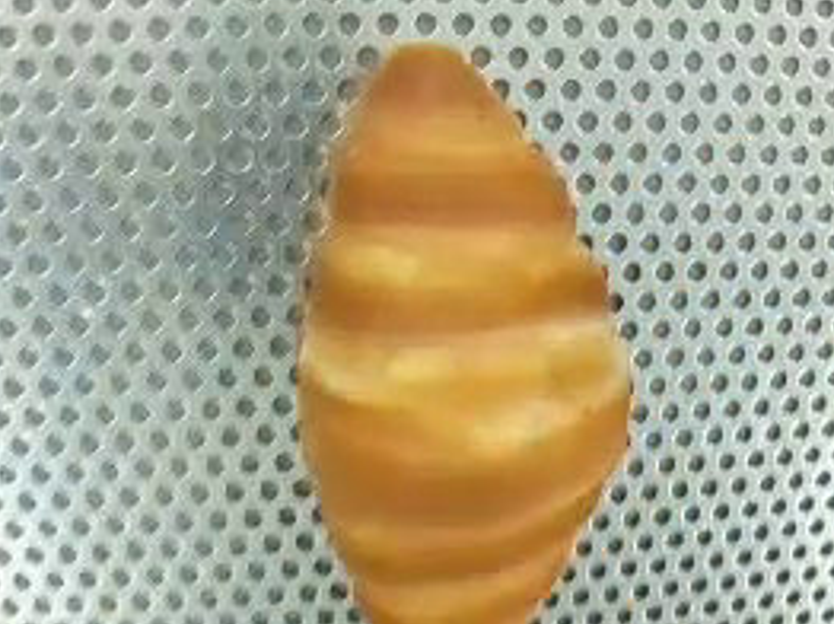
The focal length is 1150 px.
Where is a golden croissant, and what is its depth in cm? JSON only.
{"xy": [466, 393], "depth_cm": 21.4}
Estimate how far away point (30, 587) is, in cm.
26.3
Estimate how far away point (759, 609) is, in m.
0.298
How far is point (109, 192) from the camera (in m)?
0.238
